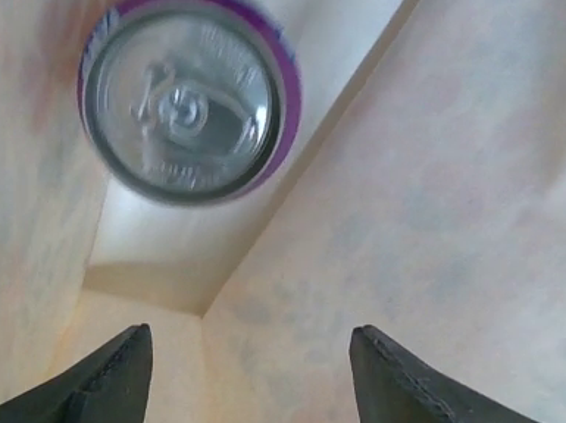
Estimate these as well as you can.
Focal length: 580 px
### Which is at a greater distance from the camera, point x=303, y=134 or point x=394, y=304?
point x=303, y=134

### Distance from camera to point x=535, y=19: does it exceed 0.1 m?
yes

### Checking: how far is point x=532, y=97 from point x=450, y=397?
about 0.12 m

